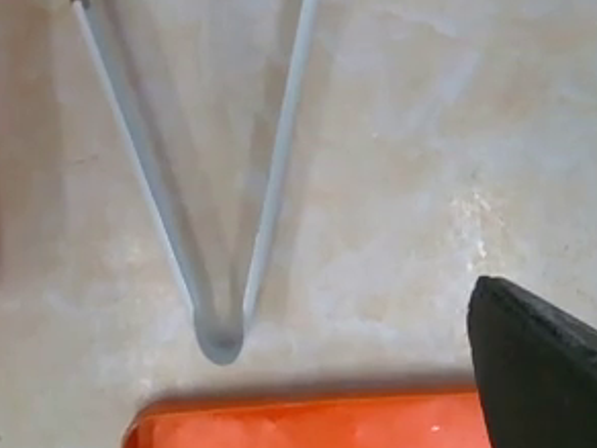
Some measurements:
The surface at column 82, row 309: less than 0.2 metres from camera? Write 1 for yes and 0 for no.
0
What's the depth to the surface at column 528, row 78? Tell me briefly.
The depth is 0.346 metres.
How far is the surface at column 72, row 131 from me, looking through this camera? Tell me briefly.
0.346 metres from the camera.
If I'm looking through this camera, how far away is the surface at column 473, row 211? Tell me briefly.
Roughly 0.351 metres.
Work out how far the surface at column 434, row 365 is from the camera's viewpoint. Tell me briefly.
It's roughly 0.357 metres from the lens.
Need depth of the surface at column 70, row 119 from the camera. Tell me briefly.
It's 0.346 metres away.
